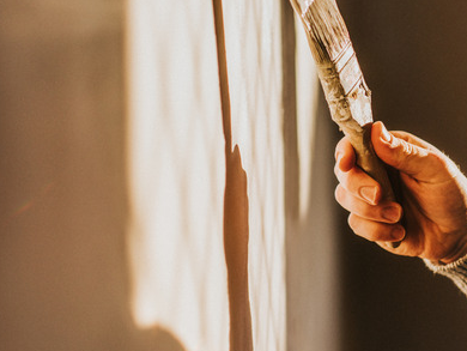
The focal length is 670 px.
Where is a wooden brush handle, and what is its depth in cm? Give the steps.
Location: (374, 167)
Edges: (356, 131), (400, 243)
Span in pixels = sqrt((400 - 356)**2 + (243 - 131)**2) = 120 px
Actual span ~ 8.7 cm
Depth = focal length * actual span / span in pixels = 670 * 8.7 / 120 = 48.6 cm
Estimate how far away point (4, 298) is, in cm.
24.8
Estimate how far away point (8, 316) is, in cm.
25.0
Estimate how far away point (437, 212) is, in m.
0.60
